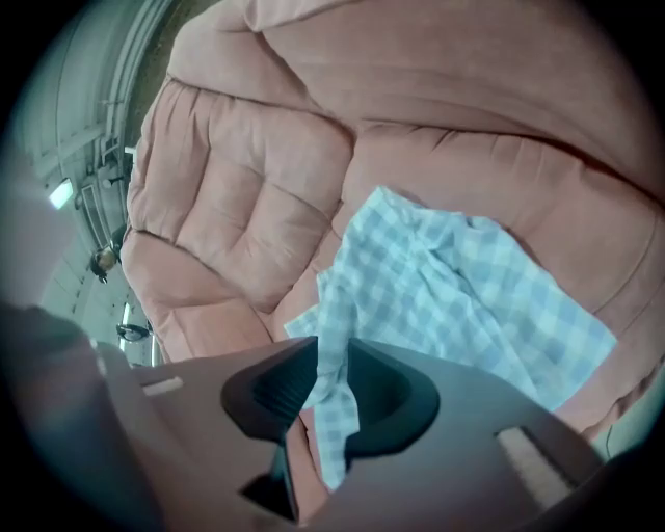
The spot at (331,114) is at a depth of 158 millimetres.
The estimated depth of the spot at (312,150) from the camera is 184 millimetres.
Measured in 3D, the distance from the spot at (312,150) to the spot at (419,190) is 151 millimetres.
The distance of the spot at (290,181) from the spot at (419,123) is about 181 millimetres.
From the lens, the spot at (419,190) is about 122 millimetres away.
